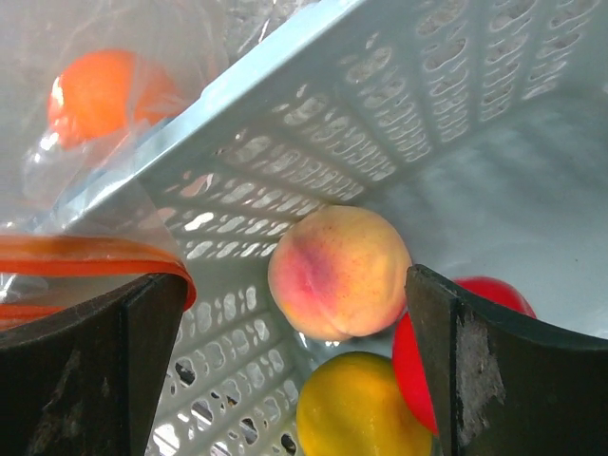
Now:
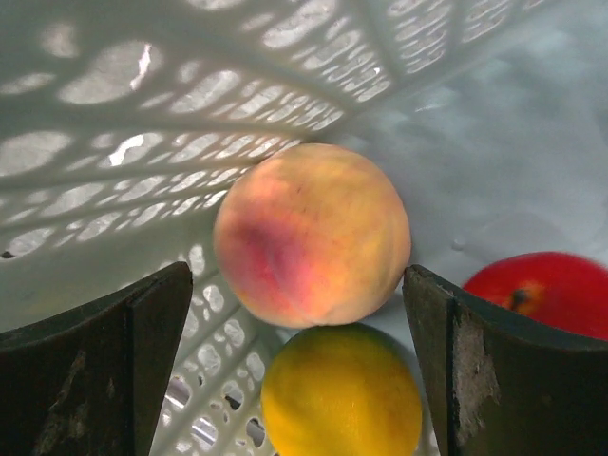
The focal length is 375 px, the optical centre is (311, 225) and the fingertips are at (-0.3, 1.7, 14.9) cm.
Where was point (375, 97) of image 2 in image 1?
[386, 178]
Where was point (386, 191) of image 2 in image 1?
[391, 233]
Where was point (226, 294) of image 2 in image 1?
[271, 329]
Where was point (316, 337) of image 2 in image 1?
[339, 358]
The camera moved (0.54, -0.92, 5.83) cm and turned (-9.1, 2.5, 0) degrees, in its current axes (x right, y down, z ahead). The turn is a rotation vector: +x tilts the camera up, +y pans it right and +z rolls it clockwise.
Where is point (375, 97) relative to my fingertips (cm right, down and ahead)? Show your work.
Match in image 1: (386, 178)
Lens distortion: small
Without the rotation = (386, 178) rotated by (9.1, -2.5, 0) degrees = (371, 116)
Disparity in y = 116 - 97 = 19 px
Pixels from centre = 116 - 225 = -109 px
Depth = (focal length × move down - pixels from centre × move ahead) / disparity = (375 × (-0.92) - (-109) × 5.83) / 19 = (-345 - (-635.47)) / 19 = 290.47 / 19 = 15.3 cm
Right of the camera = (x - centre x) × depth / focal length = (375 - 311) × 15.3 / 375 = 2.6 cm
Down from the camera = (y - centre y) × depth / focal length = (97 - 225) × 15.3 / 375 = -5.2 cm
From the fingertips = (right, down, depth) - fingertips = (2.6, -5.2, 15.3) - (-0.3, 1.7, 14.9) = (2.9, -6.9, 0.4) cm
Would closing now pinch that exact spot? no
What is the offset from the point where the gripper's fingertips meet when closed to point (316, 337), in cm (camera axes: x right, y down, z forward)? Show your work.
Match in image 1: (339, 358)
Lens distortion: small
Without the rotation = (339, 358) rotated by (9.1, -2.5, 0) degrees = (322, 294)
Disparity in y = 294 - 337 = -43 px
Pixels from centre = 294 - 225 = 69 px
Depth = (focal length × move down - pixels from centre × move ahead) / disparity = (375 × (-0.92) - 69 × 5.83) / (-43) = (-345 - 402.27) / (-43) = -747.27 / (-43) = 17.4 cm
Right of the camera = (x - centre x) × depth / focal length = (316 - 311) × 17.4 / 375 = 0.2 cm
Down from the camera = (y - centre y) × depth / focal length = (337 - 225) × 17.4 / 375 = 5.2 cm
From the fingertips = (right, down, depth) - fingertips = (0.2, 5.2, 17.4) - (-0.3, 1.7, 14.9) = (0.5, 3.5, 2.5) cm
Would closing now pinch that exact spot? no
